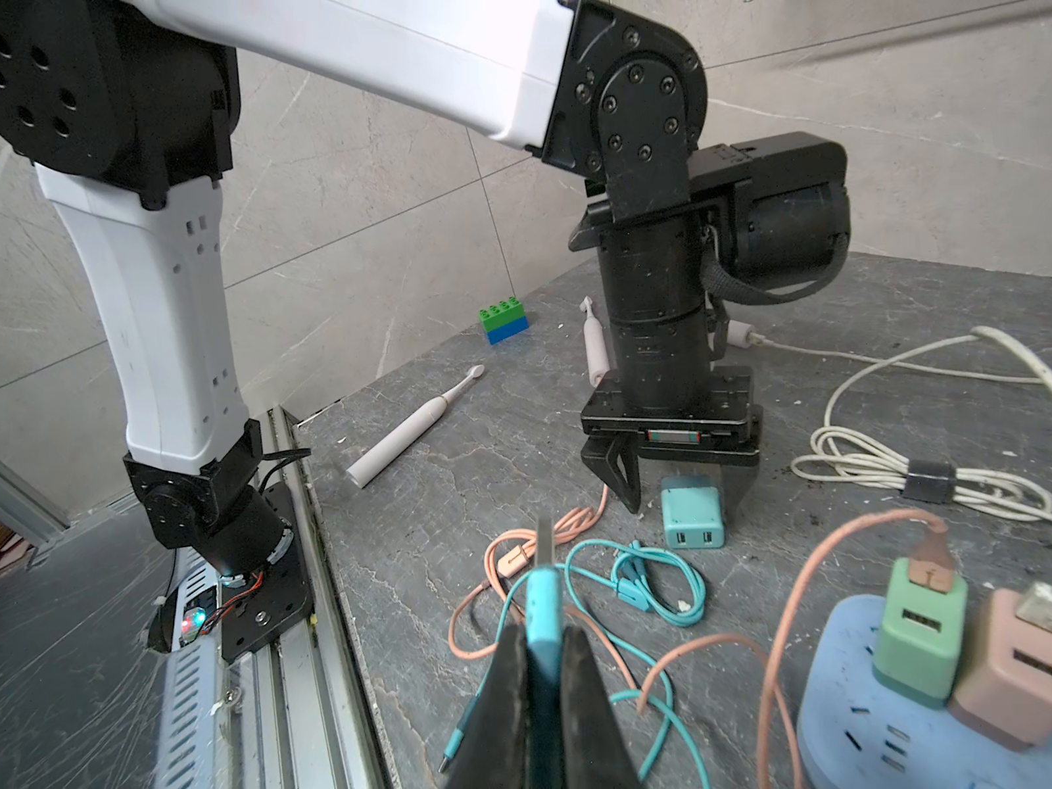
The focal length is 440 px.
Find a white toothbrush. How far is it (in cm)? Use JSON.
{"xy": [409, 430], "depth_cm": 50.6}
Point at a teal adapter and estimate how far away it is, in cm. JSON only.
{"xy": [693, 521], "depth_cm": 31.2}
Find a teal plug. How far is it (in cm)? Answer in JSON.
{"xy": [545, 601], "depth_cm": 8.7}
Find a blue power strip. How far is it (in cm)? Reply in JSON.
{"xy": [848, 717], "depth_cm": 20.5}
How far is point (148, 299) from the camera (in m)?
0.259
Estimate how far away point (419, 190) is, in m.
0.690
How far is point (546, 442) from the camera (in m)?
0.451
